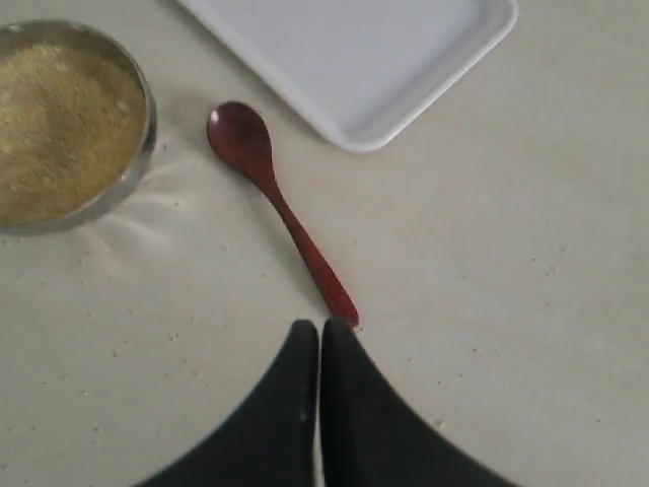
Question: What's the horizontal offset of the steel bowl at pixel (59, 32) from the tool tip in this view (millimetres)?
Answer: 162 mm to the left

Question: How much should the claw move across and up or down to aim at the spoon at pixel (237, 132) (millimetres)?
Answer: 55 mm to the left, 9 mm up

Question: Should the gripper go up or down in the onboard camera view so it's aimed squarely at the steel bowl at pixel (59, 32)?
Answer: up

Question: Along the approach axis only, how far from the fingertips to the white tray at pixel (359, 66) (millimetres)?
Answer: 298 mm

Question: Relative to the gripper, how far over to the left or right is the white tray at pixel (359, 66) (millimetres)?
Answer: 32 mm to the right

